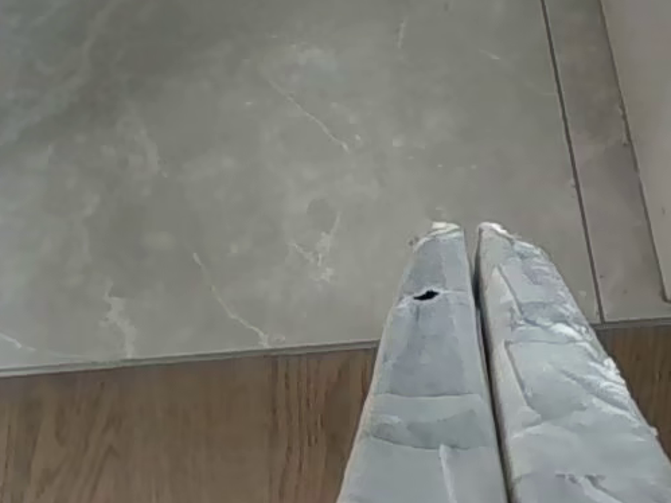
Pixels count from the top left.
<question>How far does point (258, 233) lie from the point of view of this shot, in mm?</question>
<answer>831</answer>
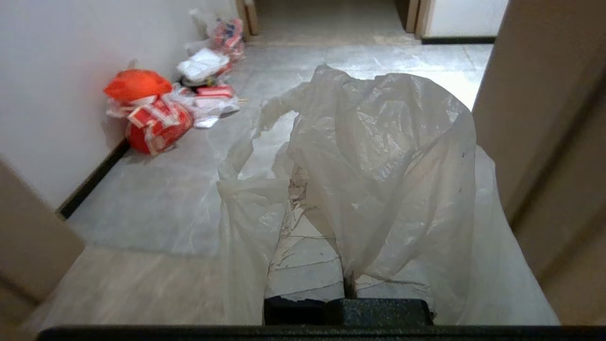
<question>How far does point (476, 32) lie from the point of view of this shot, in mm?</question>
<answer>1801</answer>
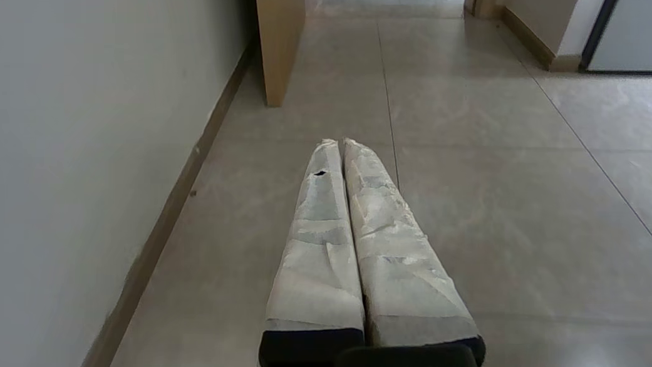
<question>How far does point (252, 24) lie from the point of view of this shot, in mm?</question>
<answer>1899</answer>
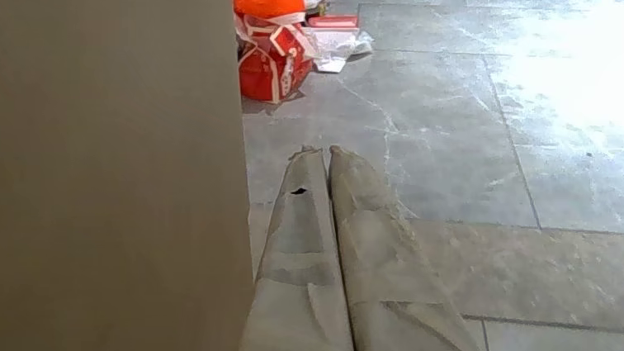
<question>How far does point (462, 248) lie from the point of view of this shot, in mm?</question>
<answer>1073</answer>
